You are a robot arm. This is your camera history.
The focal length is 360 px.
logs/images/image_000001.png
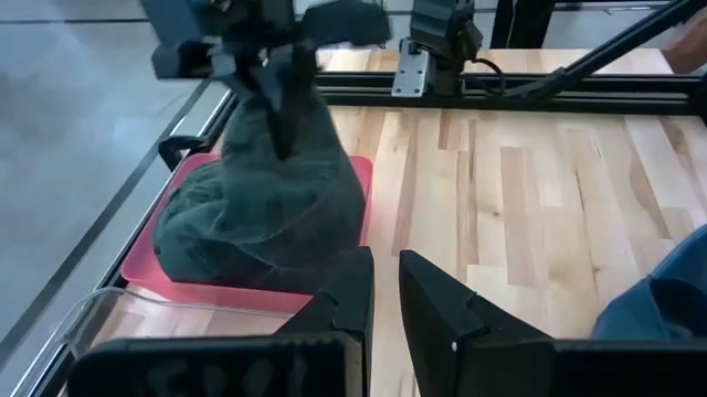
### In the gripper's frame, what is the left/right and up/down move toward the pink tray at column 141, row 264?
Left 252 millimetres and down 147 millimetres.

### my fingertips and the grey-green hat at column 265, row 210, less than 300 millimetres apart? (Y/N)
Y.

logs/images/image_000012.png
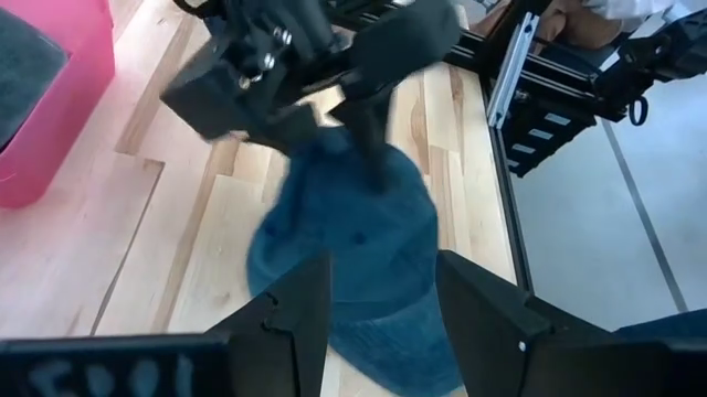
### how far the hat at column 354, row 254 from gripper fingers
Approx. 152 millimetres.

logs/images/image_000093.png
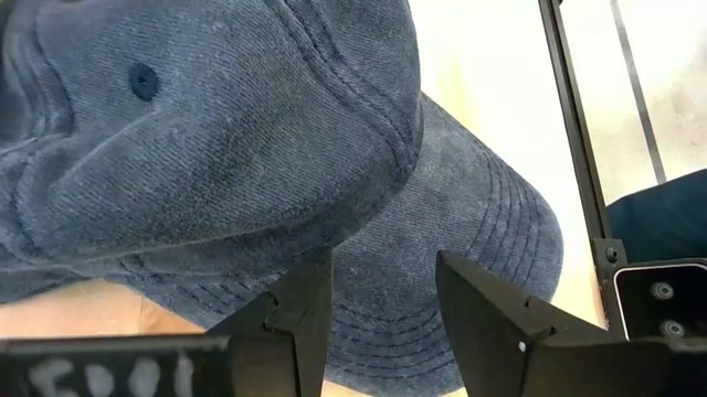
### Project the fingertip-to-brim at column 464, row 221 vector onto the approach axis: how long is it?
Approx. 23 millimetres.

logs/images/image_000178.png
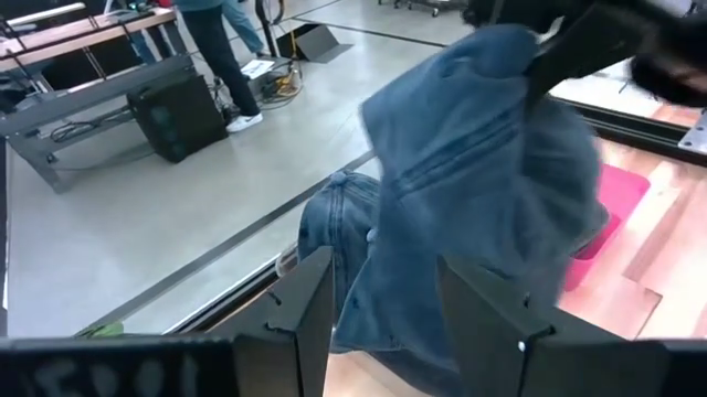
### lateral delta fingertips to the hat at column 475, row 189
Right 45 millimetres.

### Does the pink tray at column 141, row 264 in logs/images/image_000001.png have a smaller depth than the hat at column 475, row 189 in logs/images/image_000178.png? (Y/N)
N.

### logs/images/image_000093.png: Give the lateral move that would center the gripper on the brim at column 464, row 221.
Right 29 millimetres.

